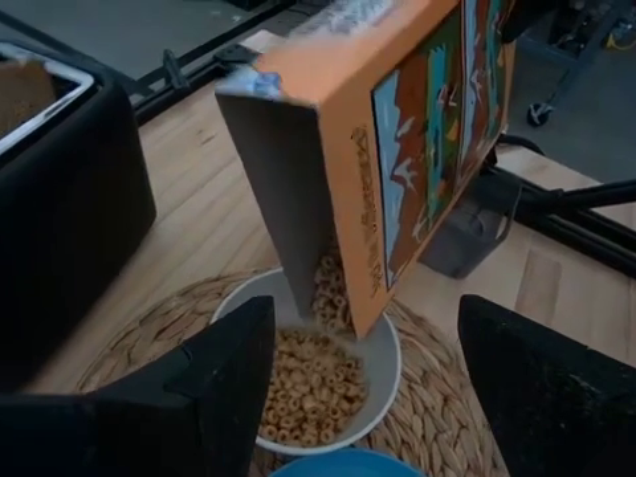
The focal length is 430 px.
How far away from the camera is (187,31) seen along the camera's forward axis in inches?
96.07

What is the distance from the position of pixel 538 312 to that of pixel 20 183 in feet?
1.689

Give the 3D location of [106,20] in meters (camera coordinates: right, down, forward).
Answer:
(-1.140, -1.177, 2.353)

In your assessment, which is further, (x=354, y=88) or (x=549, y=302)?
(x=549, y=302)

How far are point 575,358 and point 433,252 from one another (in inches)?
17.20

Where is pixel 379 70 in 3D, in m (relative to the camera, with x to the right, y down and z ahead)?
(0.030, -0.081, 0.206)

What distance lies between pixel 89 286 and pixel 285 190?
24.2 centimetres

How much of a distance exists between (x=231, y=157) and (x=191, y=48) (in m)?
2.067

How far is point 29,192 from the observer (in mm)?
286

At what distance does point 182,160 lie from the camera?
1.822 feet

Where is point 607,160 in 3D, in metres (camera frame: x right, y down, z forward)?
(1.559, -0.417, 2.237)

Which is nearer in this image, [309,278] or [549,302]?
[309,278]

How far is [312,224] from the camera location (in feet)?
0.883

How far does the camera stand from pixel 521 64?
2.774 metres

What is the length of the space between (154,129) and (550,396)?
602 mm

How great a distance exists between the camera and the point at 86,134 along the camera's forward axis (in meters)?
0.321

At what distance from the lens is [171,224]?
487 millimetres

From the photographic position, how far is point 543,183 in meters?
0.654

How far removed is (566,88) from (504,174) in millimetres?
2286

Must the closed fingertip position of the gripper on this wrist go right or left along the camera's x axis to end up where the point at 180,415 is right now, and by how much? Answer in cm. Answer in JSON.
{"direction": "left", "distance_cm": 3.2}

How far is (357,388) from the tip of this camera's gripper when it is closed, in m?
0.263

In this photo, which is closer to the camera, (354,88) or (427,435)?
(354,88)

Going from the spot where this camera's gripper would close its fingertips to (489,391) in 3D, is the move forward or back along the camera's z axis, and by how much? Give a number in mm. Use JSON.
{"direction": "back", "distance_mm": 21}

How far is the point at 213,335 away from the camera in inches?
3.15

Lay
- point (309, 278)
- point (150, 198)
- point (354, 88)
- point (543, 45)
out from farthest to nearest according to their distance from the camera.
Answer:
point (543, 45) → point (150, 198) → point (309, 278) → point (354, 88)

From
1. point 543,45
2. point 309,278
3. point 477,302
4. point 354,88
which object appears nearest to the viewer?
point 477,302

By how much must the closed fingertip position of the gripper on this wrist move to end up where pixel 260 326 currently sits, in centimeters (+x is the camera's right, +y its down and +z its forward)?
(-2.6, -0.2, -1.8)
